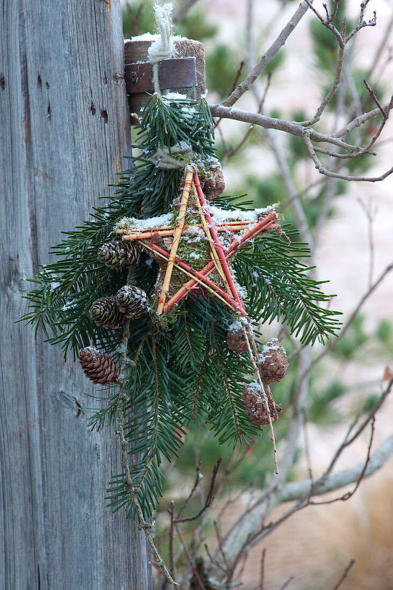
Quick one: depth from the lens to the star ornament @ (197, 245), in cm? I'd say 72.2 centimeters.
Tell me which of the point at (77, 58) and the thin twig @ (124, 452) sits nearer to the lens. The thin twig @ (124, 452) is the nearer one.
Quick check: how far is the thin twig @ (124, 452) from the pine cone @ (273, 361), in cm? About 18.4 centimeters apart.
